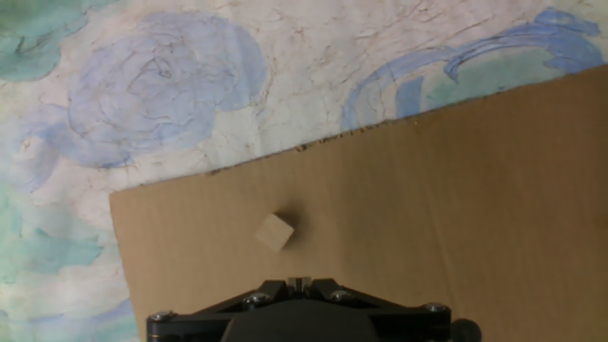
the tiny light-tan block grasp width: 20 millimeters.
